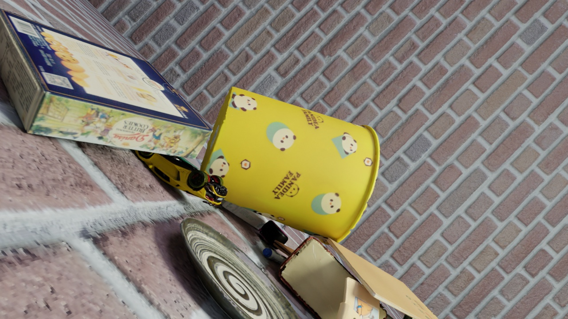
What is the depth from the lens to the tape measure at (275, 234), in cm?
81.1
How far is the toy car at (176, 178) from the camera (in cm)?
56.3
